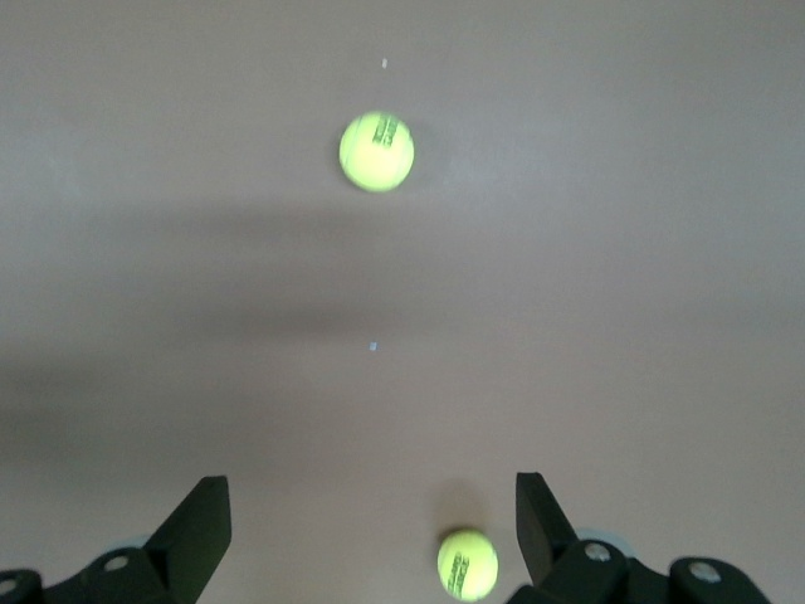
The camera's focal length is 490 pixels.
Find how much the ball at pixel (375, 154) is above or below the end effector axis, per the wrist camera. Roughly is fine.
16 cm up
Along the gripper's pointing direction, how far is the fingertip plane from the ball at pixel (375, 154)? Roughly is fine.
28 cm
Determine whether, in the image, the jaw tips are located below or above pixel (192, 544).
above
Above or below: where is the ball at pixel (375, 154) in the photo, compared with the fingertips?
above
